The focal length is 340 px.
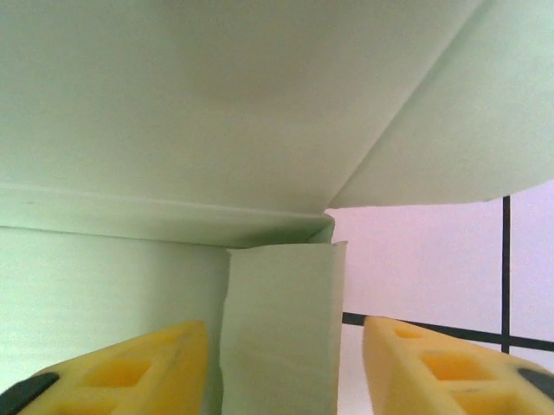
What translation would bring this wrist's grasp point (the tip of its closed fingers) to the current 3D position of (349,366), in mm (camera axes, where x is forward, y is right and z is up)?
(27, 23, -20)

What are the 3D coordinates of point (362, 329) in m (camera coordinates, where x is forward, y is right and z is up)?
(0.123, 0.031, -0.043)

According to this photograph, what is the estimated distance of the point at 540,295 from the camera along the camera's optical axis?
14.5 cm

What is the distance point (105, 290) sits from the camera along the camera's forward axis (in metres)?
0.105

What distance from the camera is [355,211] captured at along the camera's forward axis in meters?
0.131

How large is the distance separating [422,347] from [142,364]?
0.059 m

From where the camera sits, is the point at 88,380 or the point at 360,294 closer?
the point at 88,380

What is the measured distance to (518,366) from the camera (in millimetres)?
64

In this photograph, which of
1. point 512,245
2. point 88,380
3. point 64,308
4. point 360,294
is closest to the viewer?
point 88,380

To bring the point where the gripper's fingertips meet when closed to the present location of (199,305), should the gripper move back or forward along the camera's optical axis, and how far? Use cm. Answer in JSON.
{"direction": "forward", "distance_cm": 1.8}

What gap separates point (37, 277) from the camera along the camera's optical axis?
4.00 inches

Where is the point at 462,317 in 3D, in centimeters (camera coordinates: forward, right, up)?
(13.4, 7.4, -4.2)

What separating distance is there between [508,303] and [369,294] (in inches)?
2.52

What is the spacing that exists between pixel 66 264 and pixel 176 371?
58 millimetres

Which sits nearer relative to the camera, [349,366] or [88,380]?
[88,380]

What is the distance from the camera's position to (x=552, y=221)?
0.154 metres

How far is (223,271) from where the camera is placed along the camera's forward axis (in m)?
0.115

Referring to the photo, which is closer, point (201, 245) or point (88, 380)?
point (88, 380)

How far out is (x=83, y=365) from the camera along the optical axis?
6.8 centimetres

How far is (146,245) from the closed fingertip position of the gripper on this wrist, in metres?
0.053

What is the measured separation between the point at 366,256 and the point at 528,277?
0.252 ft

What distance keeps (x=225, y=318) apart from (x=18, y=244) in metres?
0.066

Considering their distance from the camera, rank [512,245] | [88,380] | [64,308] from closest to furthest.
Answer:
[88,380] → [64,308] → [512,245]

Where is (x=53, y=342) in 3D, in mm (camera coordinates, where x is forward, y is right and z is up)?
(100, -66, -39)

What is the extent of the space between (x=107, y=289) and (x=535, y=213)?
6.94 inches

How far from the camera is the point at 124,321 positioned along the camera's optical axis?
0.105 meters

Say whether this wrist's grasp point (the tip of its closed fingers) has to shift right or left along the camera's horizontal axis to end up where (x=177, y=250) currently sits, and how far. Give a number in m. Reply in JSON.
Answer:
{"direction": "left", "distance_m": 0.035}
